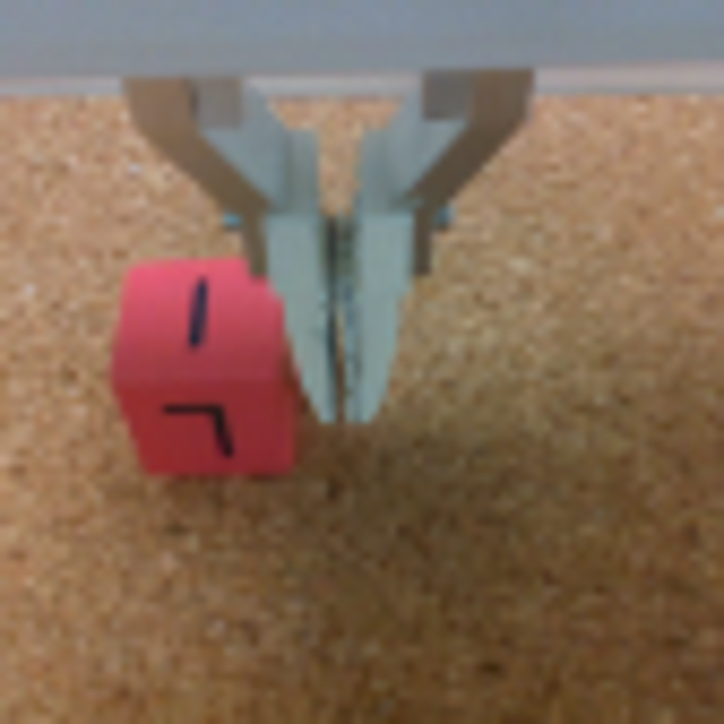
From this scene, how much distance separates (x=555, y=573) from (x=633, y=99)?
0.17 metres

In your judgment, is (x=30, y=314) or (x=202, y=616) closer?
(x=202, y=616)

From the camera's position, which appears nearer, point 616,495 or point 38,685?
point 38,685

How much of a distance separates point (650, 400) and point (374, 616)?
0.08 meters

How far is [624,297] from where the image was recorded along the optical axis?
0.773 feet

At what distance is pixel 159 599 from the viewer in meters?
0.19

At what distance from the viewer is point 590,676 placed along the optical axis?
0.577ft

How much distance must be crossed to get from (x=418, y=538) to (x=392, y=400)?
37 mm

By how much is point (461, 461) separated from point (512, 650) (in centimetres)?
4.4

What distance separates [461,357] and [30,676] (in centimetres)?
11.8

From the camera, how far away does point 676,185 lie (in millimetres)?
262

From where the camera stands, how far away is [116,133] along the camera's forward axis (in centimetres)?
28.2

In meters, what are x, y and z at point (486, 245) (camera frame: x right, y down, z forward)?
(0.032, -0.032, 0.249)

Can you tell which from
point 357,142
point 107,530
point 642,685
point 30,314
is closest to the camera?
point 642,685

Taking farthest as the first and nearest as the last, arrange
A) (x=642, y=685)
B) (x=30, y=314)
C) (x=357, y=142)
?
(x=357, y=142) → (x=30, y=314) → (x=642, y=685)

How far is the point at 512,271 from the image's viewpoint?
9.55 inches

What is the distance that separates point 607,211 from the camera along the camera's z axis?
256 millimetres

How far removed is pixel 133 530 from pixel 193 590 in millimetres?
20

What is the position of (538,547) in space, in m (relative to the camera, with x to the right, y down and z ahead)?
(0.036, 0.039, 0.193)

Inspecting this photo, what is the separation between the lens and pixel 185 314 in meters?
0.19

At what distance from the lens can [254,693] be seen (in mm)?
175

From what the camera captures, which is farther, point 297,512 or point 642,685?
point 297,512

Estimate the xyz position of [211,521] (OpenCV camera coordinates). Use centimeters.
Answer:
(-3.5, 3.5, 19.9)
